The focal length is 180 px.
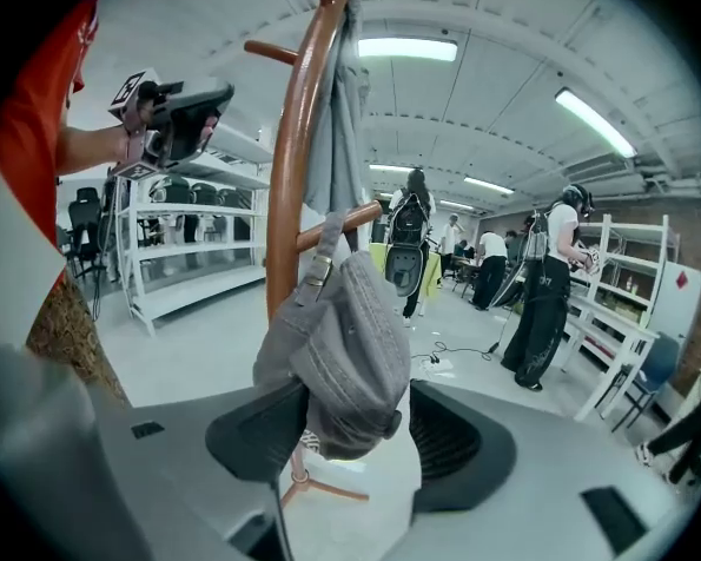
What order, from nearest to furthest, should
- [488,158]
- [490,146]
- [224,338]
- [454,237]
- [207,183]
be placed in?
[224,338] < [207,183] < [490,146] < [488,158] < [454,237]

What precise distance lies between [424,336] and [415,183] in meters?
1.54

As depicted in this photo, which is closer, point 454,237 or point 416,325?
point 416,325

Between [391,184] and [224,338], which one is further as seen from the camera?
[391,184]

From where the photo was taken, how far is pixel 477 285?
9.644 ft

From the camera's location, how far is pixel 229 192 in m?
2.22

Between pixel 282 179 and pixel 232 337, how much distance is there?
183.8 centimetres

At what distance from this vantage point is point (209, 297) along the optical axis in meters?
2.28

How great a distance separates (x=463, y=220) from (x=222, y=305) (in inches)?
259.42

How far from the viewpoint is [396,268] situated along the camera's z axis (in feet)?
5.23

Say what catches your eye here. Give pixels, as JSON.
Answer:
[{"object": "grey cap", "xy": [345, 351]}, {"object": "wooden coat rack", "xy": [295, 163]}]

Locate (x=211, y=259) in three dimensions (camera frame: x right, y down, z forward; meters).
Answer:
(-2.384, -0.370, 2.607)

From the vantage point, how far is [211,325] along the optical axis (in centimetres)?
160.8

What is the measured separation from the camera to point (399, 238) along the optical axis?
1.54m

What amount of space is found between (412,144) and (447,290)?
331.8 cm

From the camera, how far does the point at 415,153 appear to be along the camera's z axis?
3.33 m

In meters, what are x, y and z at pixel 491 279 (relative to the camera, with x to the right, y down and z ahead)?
(2.510, -0.030, 2.642)

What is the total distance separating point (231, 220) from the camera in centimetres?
270.1
